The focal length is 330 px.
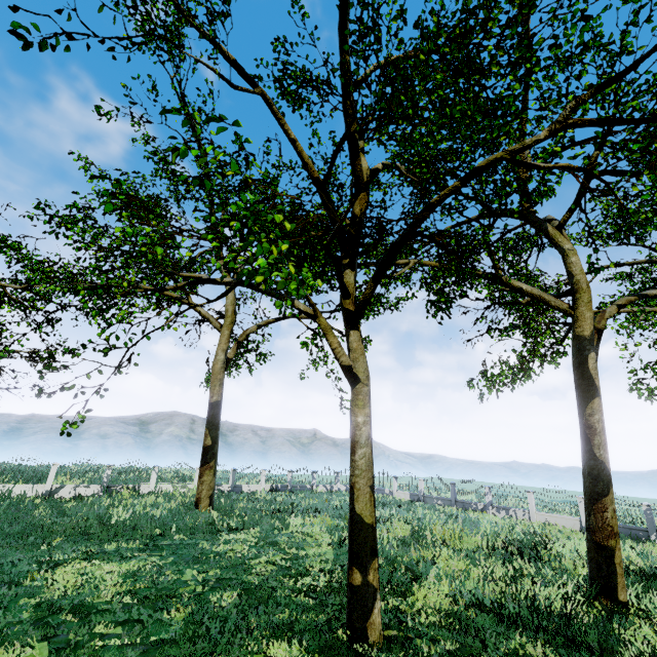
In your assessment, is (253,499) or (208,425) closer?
(208,425)

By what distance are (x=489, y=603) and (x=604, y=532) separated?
4.52 meters

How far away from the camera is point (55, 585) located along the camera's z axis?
8.95 metres

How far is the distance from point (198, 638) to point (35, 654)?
9.41 feet

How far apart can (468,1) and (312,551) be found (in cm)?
1777

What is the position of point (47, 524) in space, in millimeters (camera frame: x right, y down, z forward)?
(-13354, 9302, 15625)

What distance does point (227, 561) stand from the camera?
11.7 m

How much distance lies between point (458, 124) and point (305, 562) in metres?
15.0

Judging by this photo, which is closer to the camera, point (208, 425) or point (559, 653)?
point (559, 653)

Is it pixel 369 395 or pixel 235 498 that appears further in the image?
pixel 235 498

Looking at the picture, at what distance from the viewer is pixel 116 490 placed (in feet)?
79.5

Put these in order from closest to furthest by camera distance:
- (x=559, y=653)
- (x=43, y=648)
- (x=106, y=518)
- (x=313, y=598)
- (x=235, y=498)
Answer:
1. (x=43, y=648)
2. (x=559, y=653)
3. (x=313, y=598)
4. (x=106, y=518)
5. (x=235, y=498)

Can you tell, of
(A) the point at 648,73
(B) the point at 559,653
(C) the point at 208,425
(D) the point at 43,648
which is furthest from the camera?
(C) the point at 208,425

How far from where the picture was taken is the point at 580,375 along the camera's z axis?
1191 centimetres

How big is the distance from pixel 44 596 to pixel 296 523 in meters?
12.3

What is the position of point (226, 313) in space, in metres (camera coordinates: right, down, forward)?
(-7.41, -1.08, 23.84)

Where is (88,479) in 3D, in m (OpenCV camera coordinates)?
(-21.78, 13.76, 29.84)

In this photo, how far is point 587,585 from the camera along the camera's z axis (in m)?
10.2

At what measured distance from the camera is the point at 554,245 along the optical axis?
14375 millimetres

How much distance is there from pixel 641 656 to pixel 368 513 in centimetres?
662

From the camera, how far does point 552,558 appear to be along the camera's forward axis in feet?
45.4

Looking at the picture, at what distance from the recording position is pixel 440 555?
44.8 ft

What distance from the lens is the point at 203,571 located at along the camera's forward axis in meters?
10.9
